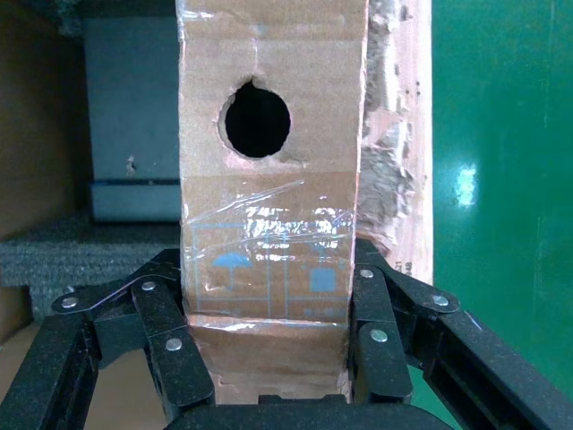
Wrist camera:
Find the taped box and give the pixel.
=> (272, 179)
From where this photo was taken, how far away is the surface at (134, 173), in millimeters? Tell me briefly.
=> 363 mm.
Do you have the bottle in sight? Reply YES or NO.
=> NO.
